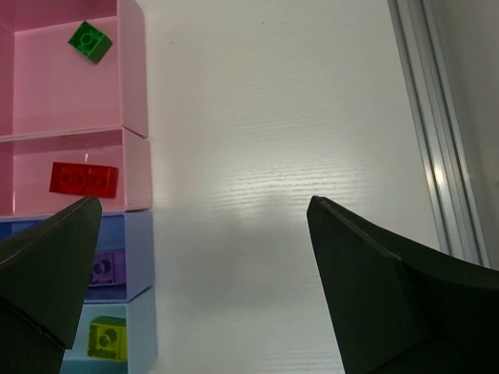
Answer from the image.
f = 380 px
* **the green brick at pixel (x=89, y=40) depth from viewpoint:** 411 mm
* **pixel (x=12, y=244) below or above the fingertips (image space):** below
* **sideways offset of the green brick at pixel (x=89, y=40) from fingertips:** left 127 mm
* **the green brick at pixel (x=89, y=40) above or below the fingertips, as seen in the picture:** above
